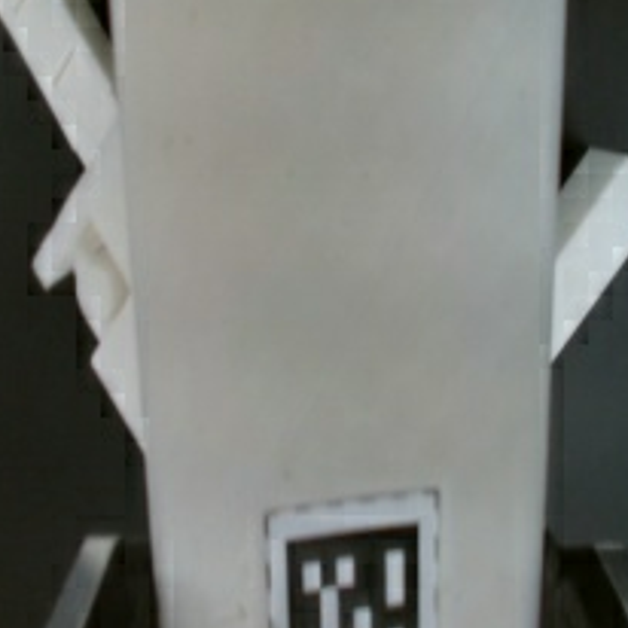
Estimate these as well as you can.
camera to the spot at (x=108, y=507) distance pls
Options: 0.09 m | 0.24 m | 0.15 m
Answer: 0.24 m
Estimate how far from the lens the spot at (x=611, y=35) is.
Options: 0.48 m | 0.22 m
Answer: 0.22 m
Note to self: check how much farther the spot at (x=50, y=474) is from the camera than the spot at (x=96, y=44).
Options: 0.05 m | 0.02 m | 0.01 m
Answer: 0.05 m
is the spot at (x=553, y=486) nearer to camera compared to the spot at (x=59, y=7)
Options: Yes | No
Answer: No
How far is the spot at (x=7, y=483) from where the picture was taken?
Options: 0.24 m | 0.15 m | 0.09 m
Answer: 0.24 m
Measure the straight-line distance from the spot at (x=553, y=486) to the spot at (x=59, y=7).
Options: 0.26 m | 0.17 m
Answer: 0.26 m
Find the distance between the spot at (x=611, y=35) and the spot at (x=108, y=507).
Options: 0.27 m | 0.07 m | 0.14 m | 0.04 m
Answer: 0.27 m
